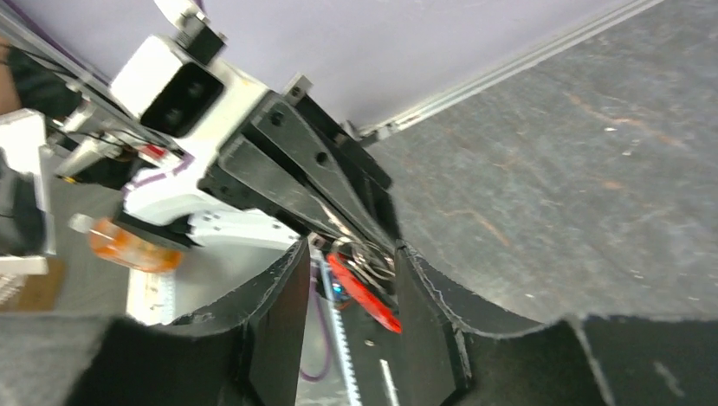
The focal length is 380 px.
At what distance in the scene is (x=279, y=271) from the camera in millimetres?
107

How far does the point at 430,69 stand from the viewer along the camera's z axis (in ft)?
2.382

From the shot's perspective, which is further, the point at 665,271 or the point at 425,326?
the point at 665,271

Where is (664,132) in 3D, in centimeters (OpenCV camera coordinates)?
(44.0, -10.2, 53.8)

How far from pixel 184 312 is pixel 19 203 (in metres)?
0.377

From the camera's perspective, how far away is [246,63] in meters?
0.620

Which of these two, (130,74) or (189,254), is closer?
(130,74)

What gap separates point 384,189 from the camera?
25.4 cm

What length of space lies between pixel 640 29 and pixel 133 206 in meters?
0.816

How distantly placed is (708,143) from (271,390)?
66.8cm

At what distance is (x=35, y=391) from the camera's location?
30mm

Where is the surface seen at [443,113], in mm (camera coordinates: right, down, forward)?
(157, -167, 703)

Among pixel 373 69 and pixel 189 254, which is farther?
pixel 189 254

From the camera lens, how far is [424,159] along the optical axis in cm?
67.4

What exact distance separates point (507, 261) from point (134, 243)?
0.656 metres

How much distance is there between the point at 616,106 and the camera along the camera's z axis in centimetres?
58.1

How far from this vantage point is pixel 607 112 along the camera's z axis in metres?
0.582

